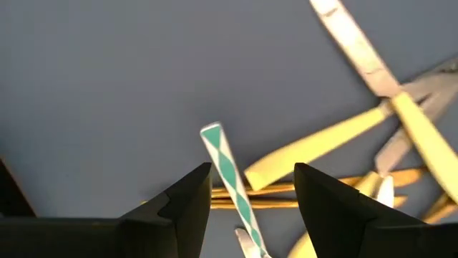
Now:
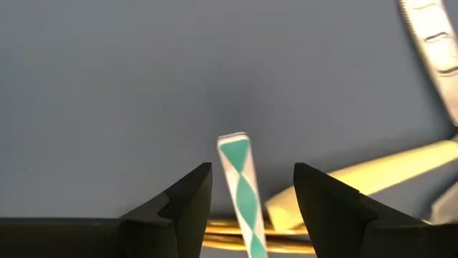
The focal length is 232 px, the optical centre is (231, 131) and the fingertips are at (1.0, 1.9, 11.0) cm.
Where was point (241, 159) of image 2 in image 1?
[217, 139]
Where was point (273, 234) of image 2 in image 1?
[253, 195]
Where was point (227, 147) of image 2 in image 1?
[206, 133]
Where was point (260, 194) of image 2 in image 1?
[237, 163]
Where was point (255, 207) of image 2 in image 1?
[235, 173]
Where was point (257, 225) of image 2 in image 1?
[239, 186]
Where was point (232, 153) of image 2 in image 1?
[210, 136]
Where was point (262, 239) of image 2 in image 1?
[246, 198]
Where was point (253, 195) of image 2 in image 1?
[231, 164]
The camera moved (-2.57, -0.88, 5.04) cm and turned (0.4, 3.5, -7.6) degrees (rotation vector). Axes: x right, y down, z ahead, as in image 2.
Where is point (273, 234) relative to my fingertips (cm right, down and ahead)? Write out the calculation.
Same point in image 1: (253, 195)
Lens distortion: small
With the camera's turn undone = (253, 195) rotated by (-0.4, -3.5, 7.6) degrees = (230, 198)
Parallax in x = 230 - 273 = -43 px
Pixels from centre = 230 - 231 = -1 px
Depth = (focal length * move right - pixels from centre * move ahead) / parallax = (232 * (-2.57) - (-1) * 5.04) / (-43) = (-596.24 - (-5.04)) / (-43) = -591.2 / (-43) = 13.7 cm
Right of the camera = (x - centre x) * depth / focal length = (273 - 231) * 13.7 / 232 = 2.5 cm
Down from the camera = (y - centre y) * depth / focal length = (234 - 131) * 13.7 / 232 = 6.1 cm
From the fingertips = (right, down, depth) - fingertips = (2.5, 6.1, 13.7) - (1.0, 1.9, 11.0) = (1.5, 4.2, 2.7) cm
Between the fingers? no
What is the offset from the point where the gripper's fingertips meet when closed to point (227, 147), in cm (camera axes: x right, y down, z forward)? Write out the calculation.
Same point in image 1: (206, 133)
Lens distortion: small
With the camera's turn undone = (206, 133) rotated by (-0.4, -3.5, 7.6) degrees = (191, 130)
Parallax in x = 191 - 227 = -36 px
Pixels from centre = 191 - 231 = -40 px
Depth = (focal length * move right - pixels from centre * move ahead) / parallax = (232 * (-2.57) - (-40) * 5.04) / (-36) = (-596.24 - (-201.6)) / (-36) = -394.64 / (-36) = 11.0 cm
Right of the camera = (x - centre x) * depth / focal length = (227 - 231) * 11.0 / 232 = -0.2 cm
Down from the camera = (y - centre y) * depth / focal length = (147 - 131) * 11.0 / 232 = 0.8 cm
From the fingertips = (right, down, depth) - fingertips = (-0.2, 0.8, 11.0) - (1.0, 1.9, 11.0) = (-1.2, -1.1, 0.0) cm
Between the fingers? maybe
